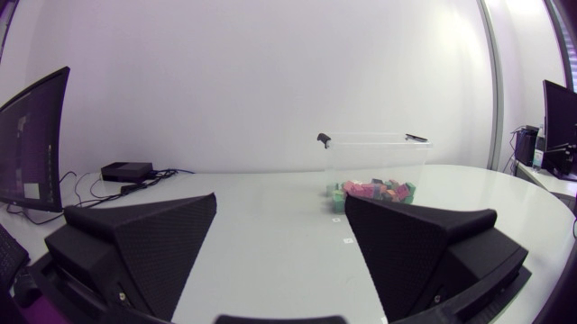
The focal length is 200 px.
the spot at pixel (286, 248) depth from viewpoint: 13.7 in
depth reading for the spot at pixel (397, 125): 31.4 in
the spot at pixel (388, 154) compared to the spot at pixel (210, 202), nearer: The spot at pixel (210, 202)
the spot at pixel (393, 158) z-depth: 16.5 in
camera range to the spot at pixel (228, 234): 15.4 in
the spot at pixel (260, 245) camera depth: 14.1 in
